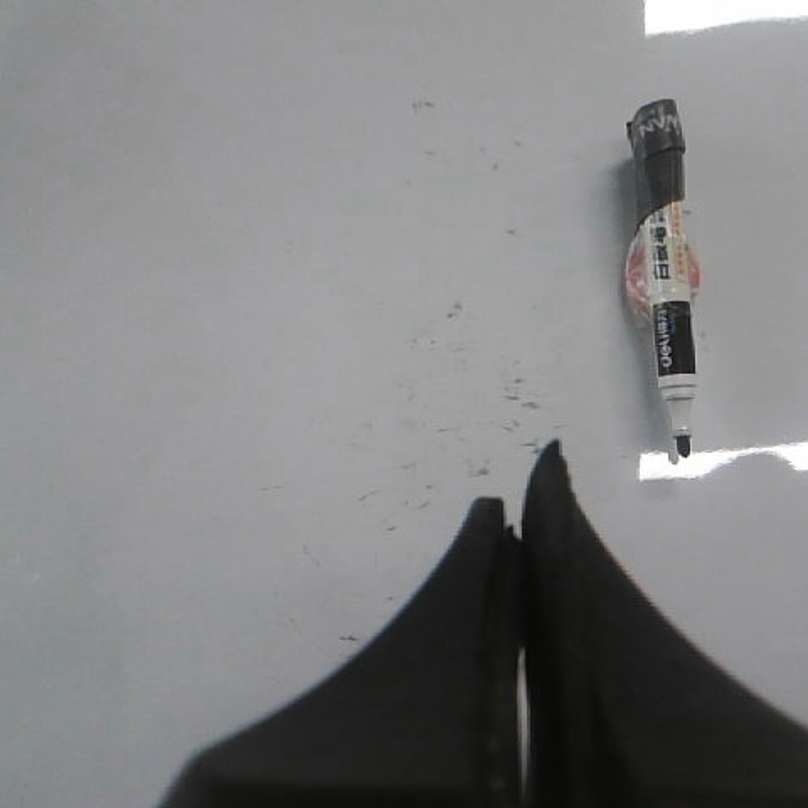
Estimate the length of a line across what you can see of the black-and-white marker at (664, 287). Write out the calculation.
Physical size ~ 12.8 cm
Edges: (653, 103), (673, 436)
Size in pixels = sqrt((673 - 653)**2 + (436 - 103)**2) = 334 px
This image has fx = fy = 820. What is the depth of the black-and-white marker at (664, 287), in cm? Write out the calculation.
Distance = focal length * physical size / size in pixels = 820 * 12.8 / 334 = 31.4 cm
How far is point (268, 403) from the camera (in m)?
0.338
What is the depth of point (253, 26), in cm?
36.7
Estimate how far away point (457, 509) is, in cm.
32.6
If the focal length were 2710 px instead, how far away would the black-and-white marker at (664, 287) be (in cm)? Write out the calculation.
Distance = focal length * physical size / size in pixels = 2710 * 12.8 / 334 = 103.9 cm
